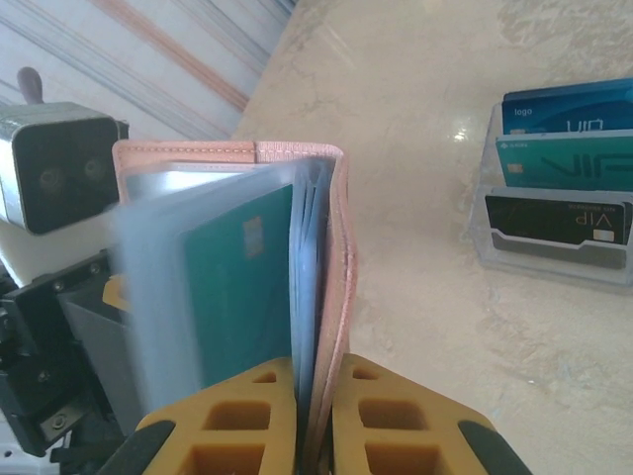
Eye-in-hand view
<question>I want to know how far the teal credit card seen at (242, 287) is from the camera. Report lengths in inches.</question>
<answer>4.0 inches</answer>
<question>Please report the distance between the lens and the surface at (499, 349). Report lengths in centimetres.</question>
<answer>29.9 centimetres</answer>
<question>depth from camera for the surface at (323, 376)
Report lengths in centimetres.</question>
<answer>6.8 centimetres</answer>
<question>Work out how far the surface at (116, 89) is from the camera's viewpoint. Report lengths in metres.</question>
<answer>0.648 metres</answer>
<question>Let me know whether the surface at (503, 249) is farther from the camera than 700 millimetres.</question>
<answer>no</answer>
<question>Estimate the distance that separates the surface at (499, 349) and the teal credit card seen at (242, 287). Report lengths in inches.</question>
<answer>10.5 inches</answer>
